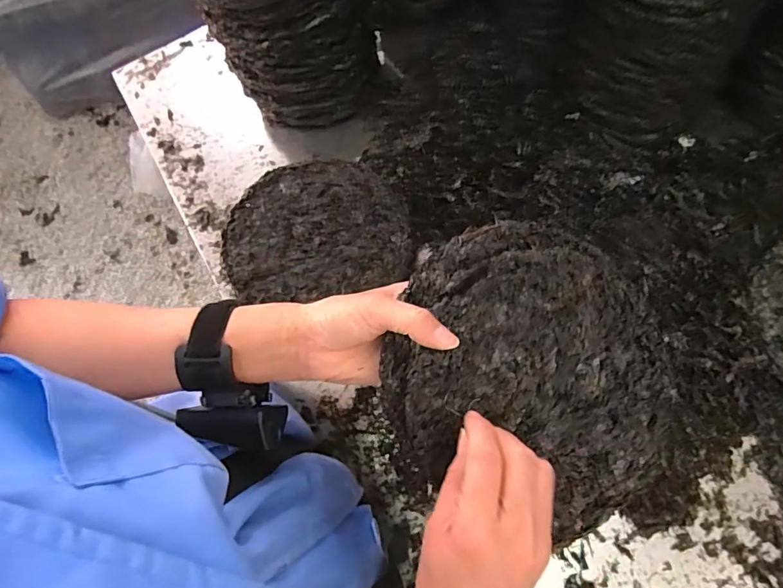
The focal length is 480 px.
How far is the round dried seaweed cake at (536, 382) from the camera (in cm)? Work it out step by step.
Opposite edges: (557, 229), (557, 545)
Physical size ≈ 22.0 cm
Apparent size = 545 − 229 = 316 px
Depth = focal length × physical size / apparent size = 480 × 22.0 / 316 = 33.4 cm
